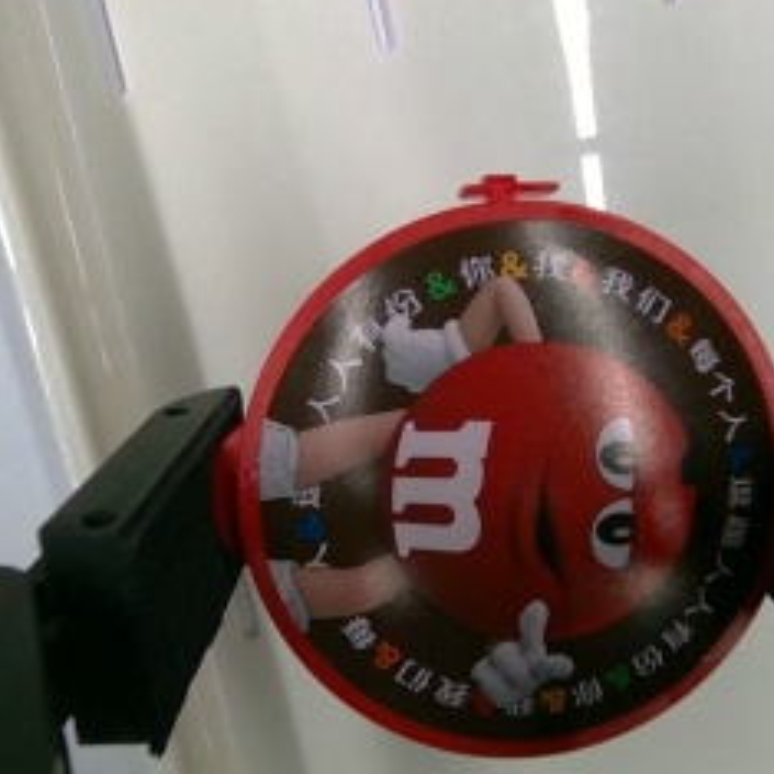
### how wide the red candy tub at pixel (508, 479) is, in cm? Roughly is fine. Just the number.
6

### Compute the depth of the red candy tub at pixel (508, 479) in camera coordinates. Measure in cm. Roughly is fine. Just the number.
8

